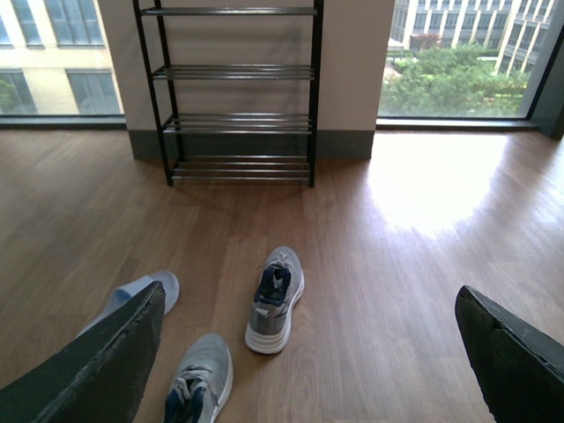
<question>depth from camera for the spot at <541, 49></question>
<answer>1.542 m</answer>
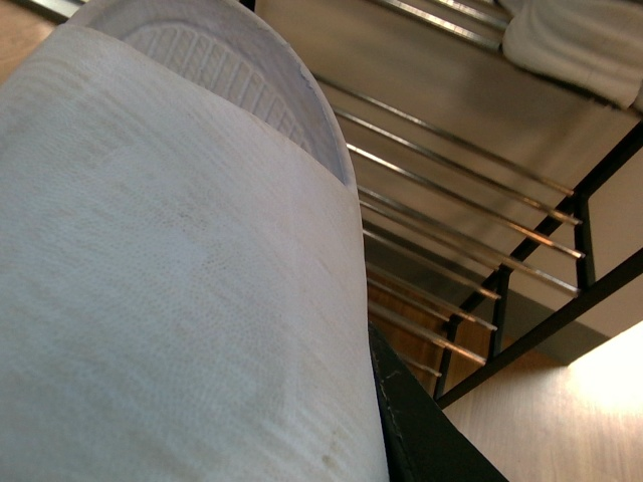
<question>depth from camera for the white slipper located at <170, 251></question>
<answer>0.058 m</answer>
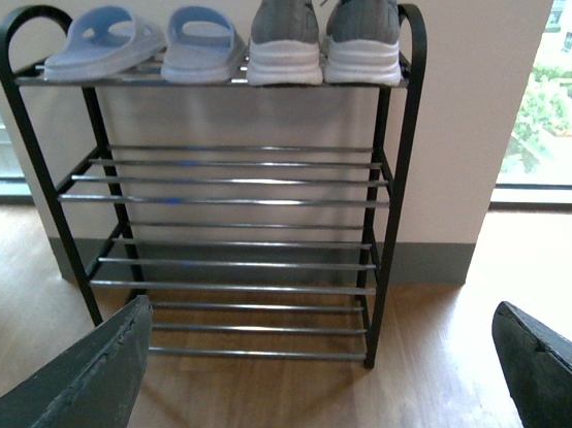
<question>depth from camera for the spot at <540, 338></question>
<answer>0.082 m</answer>
